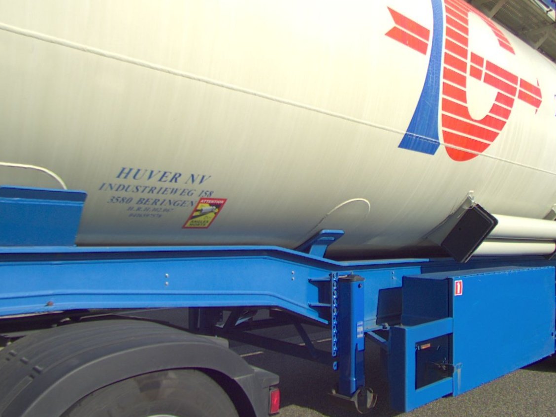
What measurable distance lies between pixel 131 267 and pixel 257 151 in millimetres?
853

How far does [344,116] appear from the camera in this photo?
2.78m

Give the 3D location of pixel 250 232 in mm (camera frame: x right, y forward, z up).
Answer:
(-173, 2990, -141)

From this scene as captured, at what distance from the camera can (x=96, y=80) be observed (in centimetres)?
186

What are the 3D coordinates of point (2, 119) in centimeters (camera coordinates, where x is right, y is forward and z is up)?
(-98, 171, 30)

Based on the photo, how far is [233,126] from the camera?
2.33 m

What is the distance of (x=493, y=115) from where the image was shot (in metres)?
3.85

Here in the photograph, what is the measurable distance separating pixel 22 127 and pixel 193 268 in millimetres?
1189

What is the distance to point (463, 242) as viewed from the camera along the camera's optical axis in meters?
4.10

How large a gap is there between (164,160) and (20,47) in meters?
0.73

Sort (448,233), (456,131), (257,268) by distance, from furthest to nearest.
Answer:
1. (448,233)
2. (456,131)
3. (257,268)

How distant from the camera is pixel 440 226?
429 centimetres

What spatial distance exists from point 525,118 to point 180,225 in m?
3.15

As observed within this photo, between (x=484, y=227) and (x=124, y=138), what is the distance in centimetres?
305

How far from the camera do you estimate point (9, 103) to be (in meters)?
1.70

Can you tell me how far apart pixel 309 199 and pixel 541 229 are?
2.90 m

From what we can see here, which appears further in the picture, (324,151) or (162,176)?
(324,151)

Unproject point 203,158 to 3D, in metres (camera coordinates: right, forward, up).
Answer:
(-0.36, 2.32, 0.23)

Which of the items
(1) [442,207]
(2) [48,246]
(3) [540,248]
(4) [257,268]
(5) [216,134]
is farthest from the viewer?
(3) [540,248]

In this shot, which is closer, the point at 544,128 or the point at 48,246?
the point at 48,246

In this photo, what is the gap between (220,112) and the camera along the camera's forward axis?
2241 mm

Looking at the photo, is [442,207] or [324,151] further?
[442,207]

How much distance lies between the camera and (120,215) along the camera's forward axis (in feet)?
7.56
